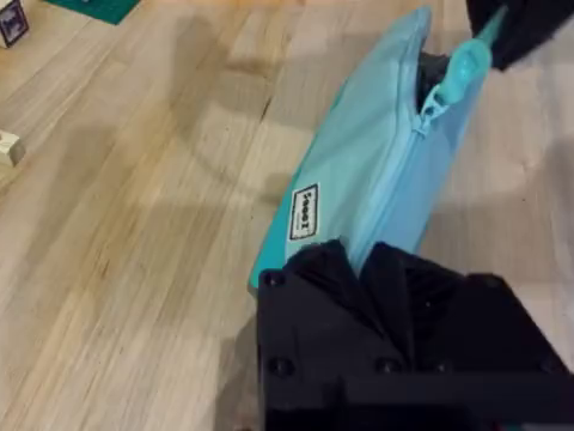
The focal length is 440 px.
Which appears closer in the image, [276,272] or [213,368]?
[276,272]

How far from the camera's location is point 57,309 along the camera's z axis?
233 mm

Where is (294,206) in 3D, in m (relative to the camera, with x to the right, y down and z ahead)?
(0.004, -0.005, 0.252)

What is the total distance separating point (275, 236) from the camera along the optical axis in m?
0.254

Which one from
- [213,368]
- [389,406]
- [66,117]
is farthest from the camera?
[66,117]

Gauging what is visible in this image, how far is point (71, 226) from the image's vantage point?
260 millimetres

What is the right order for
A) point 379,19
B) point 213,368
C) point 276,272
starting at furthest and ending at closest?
point 379,19 → point 213,368 → point 276,272

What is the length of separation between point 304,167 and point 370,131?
59 mm

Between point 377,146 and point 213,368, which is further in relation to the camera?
point 213,368

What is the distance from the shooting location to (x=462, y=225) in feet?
1.046

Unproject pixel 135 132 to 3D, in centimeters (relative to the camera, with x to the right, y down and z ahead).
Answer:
(-11.0, -6.1, 30.9)

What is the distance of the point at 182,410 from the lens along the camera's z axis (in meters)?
0.219

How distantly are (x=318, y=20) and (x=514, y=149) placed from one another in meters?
0.209

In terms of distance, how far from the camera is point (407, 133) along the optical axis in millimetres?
206

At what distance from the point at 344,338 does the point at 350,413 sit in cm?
3.3

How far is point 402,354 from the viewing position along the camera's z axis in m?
0.124

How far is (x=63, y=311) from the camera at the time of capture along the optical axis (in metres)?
0.233

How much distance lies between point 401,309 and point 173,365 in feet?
0.458

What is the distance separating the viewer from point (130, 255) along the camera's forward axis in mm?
258

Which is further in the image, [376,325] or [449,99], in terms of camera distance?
[449,99]

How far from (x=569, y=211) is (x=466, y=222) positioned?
0.088m

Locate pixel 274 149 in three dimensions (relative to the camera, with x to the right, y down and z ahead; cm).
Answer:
(-1.0, -4.9, 32.5)

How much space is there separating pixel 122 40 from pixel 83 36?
0.105 ft
